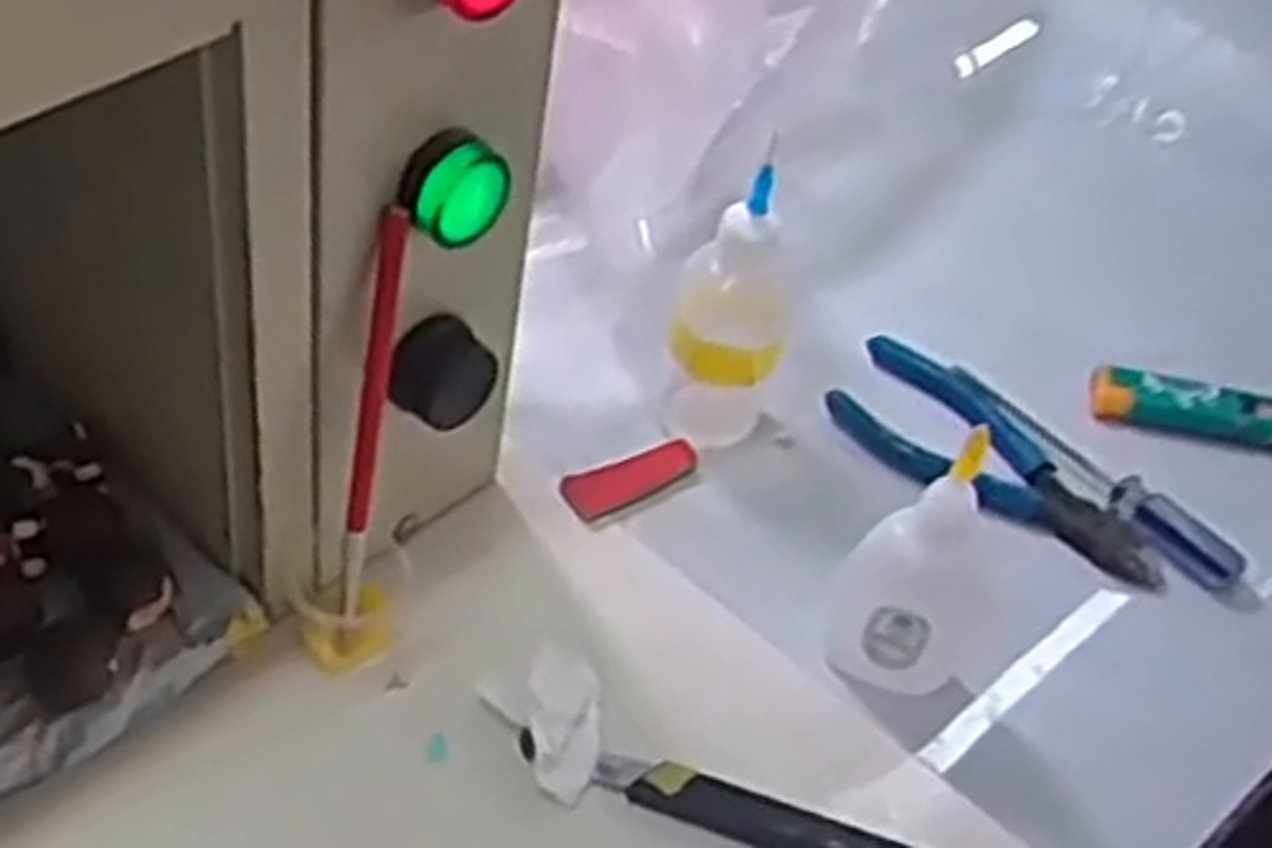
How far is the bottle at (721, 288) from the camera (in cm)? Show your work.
Edges: (772, 159), (698, 450)
Physical span across the line of sight ~ 10.1 cm
Apparent span = sqrt((772 - 698)**2 + (450 - 159)**2) = 300 px
Focal length ~ 1640 px
Distance = focal length * physical span / apparent span = 1640 * 10.1 / 300 = 55.2 cm
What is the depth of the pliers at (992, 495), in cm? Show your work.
Edges: (867, 347), (1164, 587)
Physical span across the line of sight ~ 13.4 cm
Apparent span = sqrt((1164 - 867)**2 + (587 - 347)**2) = 382 px
Distance = focal length * physical span / apparent span = 1640 * 13.4 / 382 = 57.5 cm
